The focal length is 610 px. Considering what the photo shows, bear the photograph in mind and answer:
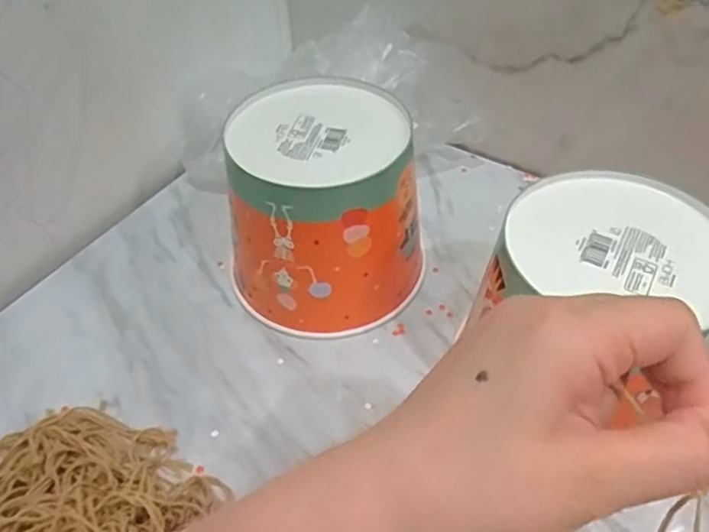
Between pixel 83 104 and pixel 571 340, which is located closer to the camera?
pixel 571 340

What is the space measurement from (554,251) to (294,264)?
0.172 metres

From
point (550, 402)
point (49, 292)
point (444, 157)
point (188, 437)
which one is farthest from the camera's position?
point (444, 157)

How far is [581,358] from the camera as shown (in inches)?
7.25

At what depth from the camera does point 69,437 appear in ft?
1.311

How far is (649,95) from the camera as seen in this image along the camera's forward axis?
490 millimetres

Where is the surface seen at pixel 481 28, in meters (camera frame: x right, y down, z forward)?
(0.113, -0.210, 0.541)

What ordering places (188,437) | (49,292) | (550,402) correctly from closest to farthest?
(550,402) < (188,437) < (49,292)

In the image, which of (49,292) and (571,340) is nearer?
(571,340)

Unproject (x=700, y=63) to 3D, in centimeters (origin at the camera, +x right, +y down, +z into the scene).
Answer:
(25.6, -15.0, 45.2)

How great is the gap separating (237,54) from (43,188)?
0.727ft

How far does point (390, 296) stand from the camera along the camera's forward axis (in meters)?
0.468

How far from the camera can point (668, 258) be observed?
1.135 feet

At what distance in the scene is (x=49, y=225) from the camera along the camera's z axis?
0.517 meters

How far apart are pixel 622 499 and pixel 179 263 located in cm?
41.2

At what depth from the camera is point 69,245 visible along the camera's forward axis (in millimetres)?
548

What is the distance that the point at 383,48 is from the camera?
51.8cm

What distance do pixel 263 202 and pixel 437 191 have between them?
0.725ft

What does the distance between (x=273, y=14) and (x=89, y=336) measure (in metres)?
0.355

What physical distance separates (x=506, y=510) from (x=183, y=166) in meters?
0.492

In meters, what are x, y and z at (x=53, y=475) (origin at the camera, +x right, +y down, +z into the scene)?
(-0.186, 0.129, 0.376)

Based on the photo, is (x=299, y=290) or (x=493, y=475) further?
(x=299, y=290)

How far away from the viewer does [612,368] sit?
0.189 meters
